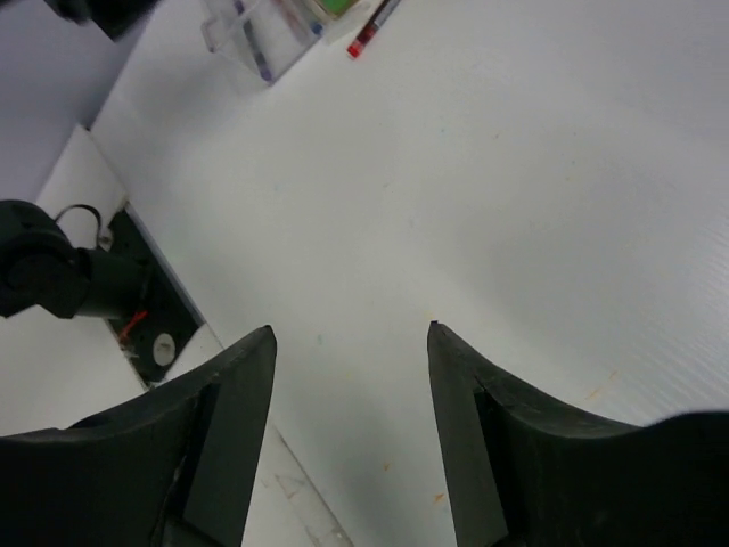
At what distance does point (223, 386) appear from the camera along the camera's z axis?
3.78 inches

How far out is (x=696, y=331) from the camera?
0.696ft

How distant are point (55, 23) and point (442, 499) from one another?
63.0cm

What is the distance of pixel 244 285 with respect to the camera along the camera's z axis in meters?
0.380

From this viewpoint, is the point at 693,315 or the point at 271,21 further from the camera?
the point at 271,21

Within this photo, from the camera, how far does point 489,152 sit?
282mm

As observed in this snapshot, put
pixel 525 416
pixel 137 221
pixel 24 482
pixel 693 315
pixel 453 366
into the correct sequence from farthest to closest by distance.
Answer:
pixel 137 221, pixel 693 315, pixel 453 366, pixel 525 416, pixel 24 482

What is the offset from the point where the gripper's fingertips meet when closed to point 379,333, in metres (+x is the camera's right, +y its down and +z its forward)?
(0.014, 0.019, 0.155)

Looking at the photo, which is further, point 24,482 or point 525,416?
point 525,416

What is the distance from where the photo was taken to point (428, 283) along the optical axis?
11.43 inches

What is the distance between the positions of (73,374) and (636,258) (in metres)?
0.556

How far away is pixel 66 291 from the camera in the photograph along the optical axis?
365 millimetres

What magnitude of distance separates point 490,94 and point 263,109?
209 mm

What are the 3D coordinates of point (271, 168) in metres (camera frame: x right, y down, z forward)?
(-0.081, -0.093, 0.384)

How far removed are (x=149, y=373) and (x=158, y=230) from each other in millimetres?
143

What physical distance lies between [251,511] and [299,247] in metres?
0.203

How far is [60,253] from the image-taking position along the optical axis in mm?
355

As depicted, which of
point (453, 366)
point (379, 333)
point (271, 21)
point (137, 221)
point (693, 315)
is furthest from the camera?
point (137, 221)

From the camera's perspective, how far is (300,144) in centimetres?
37.1

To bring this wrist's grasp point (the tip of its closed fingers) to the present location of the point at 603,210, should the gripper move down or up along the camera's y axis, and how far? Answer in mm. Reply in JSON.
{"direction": "up", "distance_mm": 55}

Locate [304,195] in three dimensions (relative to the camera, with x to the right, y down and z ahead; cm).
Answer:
(-4.9, -6.5, 35.9)

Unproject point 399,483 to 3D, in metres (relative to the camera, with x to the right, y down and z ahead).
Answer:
(0.020, 0.129, 0.280)

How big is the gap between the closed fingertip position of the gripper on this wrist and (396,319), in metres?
0.152

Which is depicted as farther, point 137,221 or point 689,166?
point 137,221

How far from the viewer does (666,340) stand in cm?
21.8

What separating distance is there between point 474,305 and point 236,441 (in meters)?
0.193

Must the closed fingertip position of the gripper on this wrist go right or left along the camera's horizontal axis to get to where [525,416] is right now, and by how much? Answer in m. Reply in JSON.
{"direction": "right", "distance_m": 0.031}
